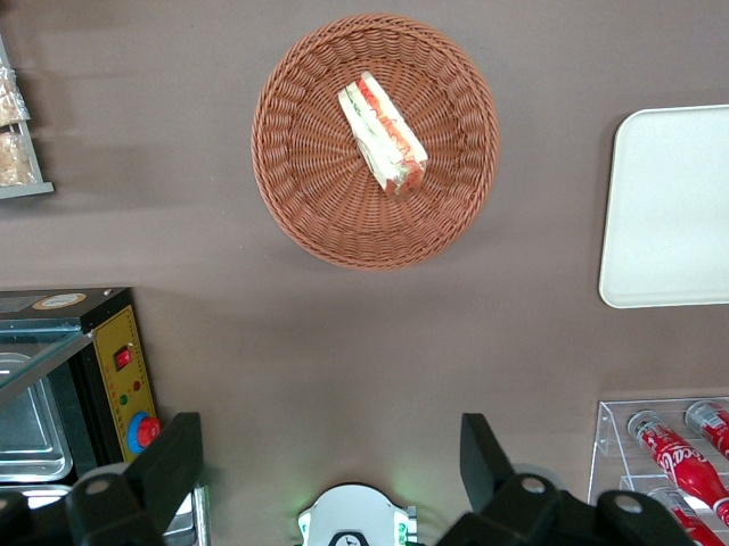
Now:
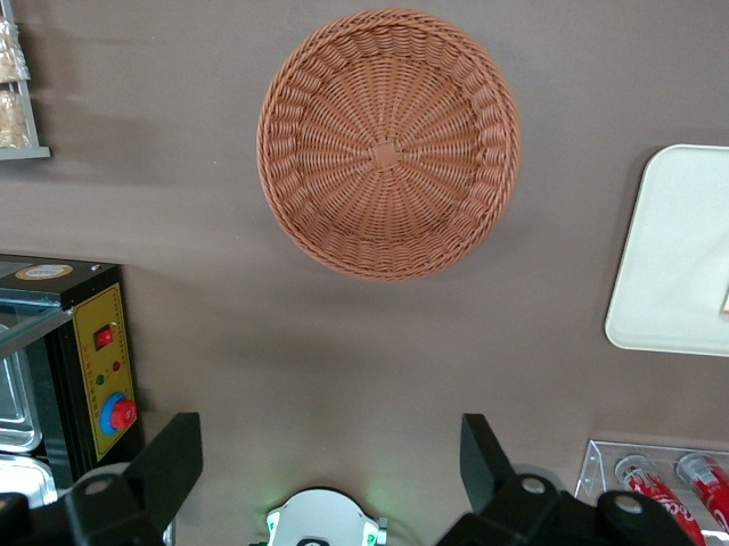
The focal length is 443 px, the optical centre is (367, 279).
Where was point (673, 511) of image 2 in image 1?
[686, 457]
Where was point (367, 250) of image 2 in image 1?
[366, 243]
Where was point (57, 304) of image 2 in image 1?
[77, 328]
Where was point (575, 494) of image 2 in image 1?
[593, 457]
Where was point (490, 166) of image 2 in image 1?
[472, 150]
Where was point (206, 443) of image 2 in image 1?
[231, 453]
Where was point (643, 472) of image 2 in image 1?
[654, 425]
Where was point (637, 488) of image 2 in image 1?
[650, 442]
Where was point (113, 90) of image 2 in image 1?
[108, 121]
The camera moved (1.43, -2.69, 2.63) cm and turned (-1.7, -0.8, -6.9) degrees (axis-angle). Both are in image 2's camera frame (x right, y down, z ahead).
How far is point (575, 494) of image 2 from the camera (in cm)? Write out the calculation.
Same point in image 1: (593, 457)
Lens distortion: small
With the camera's turn undone = (593, 457) rotated by (1.7, 0.8, 6.9) degrees = (576, 469)
Shift in y = 469 - 494 = -25 px
Pixels from centre = 469 - 279 = 190 px
Depth = (focal length * move down - pixels from centre * move ahead) / shift = (443 * (-2.69) - 190 * 2.63) / (-25) = (-1191.67 - 499.7) / (-25) = -1691.37 / (-25) = 67.7 cm
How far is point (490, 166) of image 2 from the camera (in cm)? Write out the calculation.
Same point in image 1: (472, 150)
Lens distortion: small
With the camera's turn undone = (472, 150) rotated by (1.7, 0.8, 6.9) degrees = (495, 149)
Shift in y = 149 - 166 = -17 px
Pixels from centre = 149 - 279 = -130 px
Depth = (focal length * move down - pixels from centre * move ahead) / shift = (443 * (-2.69) - (-130) * 2.63) / (-17) = (-1191.67 - (-341.9)) / (-17) = -849.77 / (-17) = 50.0 cm
